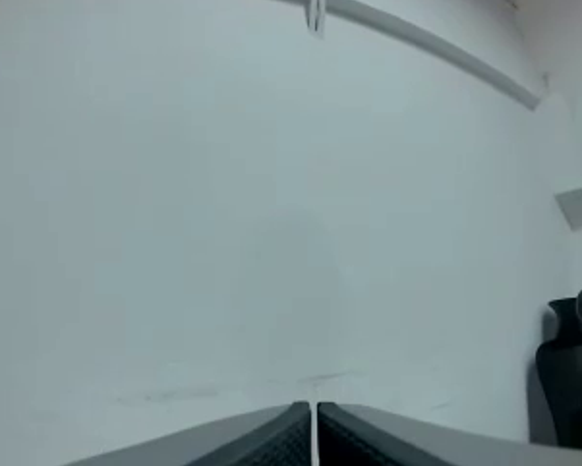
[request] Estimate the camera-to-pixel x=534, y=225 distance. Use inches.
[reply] 36.9 in.
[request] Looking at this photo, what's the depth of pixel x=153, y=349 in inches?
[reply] 18.8 in.
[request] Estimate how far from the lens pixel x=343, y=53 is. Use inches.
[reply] 30.6 in.
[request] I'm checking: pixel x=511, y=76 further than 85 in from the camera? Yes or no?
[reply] No.
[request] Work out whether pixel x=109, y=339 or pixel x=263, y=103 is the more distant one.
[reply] Pixel x=263, y=103.
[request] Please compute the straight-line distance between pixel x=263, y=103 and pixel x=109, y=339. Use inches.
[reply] 23.1 in.
